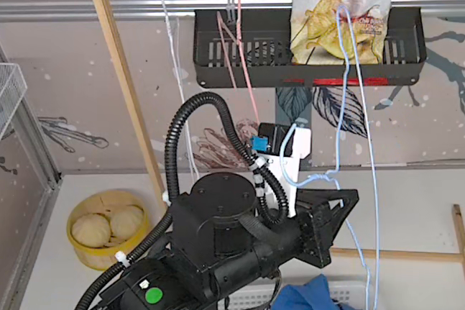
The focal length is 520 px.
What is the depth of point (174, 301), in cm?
45.3
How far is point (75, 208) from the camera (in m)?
1.08
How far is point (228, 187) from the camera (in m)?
0.46
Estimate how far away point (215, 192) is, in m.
0.45
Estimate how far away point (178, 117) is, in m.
0.42
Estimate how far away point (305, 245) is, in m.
0.54
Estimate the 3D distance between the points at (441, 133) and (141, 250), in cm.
94.3
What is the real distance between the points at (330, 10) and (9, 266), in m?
0.84
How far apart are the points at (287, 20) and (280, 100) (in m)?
0.26
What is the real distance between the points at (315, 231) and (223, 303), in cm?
13.4
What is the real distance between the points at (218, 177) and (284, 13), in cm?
55.8
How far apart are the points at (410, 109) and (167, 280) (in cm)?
88.8
